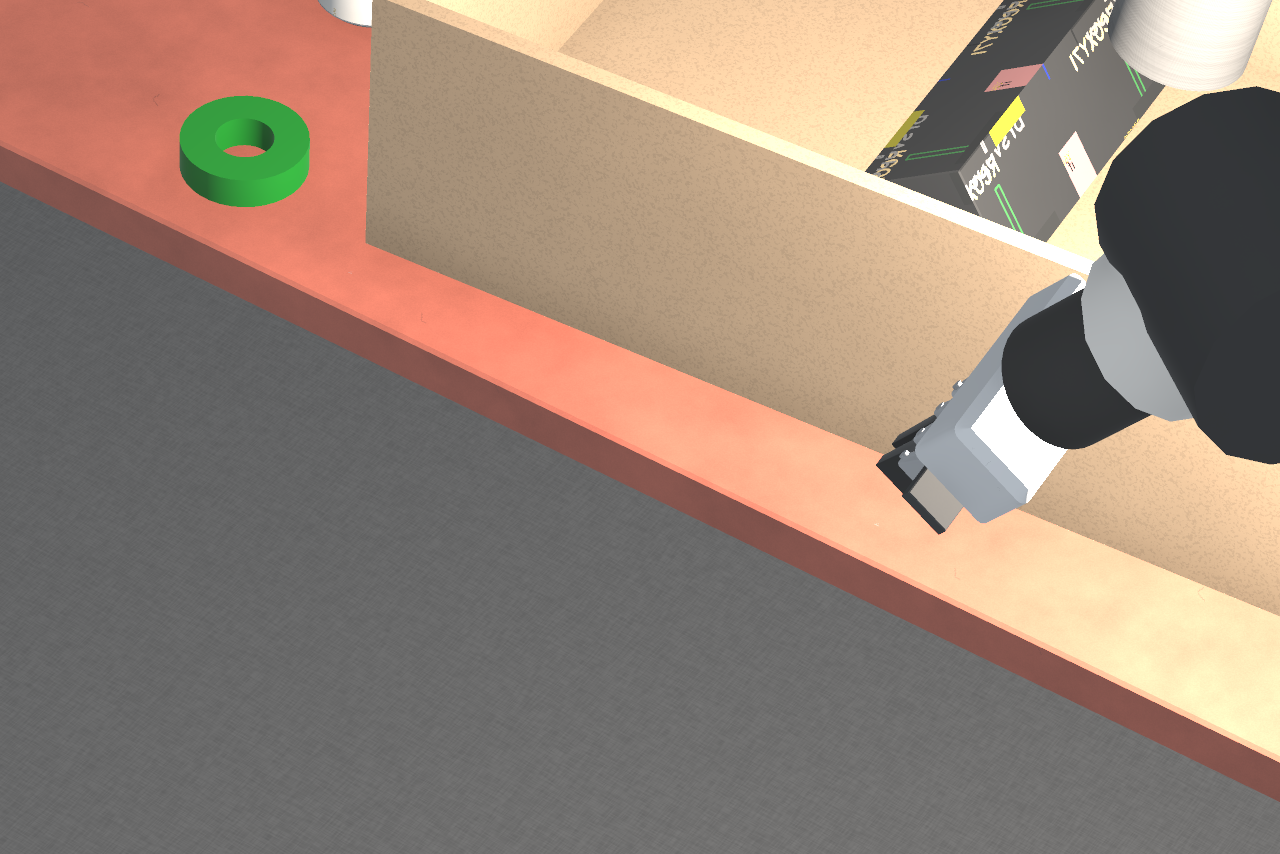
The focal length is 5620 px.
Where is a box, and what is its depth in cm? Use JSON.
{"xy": [1022, 116], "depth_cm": 295.4}
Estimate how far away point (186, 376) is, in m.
3.904
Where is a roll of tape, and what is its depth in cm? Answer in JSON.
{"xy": [244, 173], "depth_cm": 299.8}
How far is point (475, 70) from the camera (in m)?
2.872
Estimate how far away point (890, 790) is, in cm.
365.5
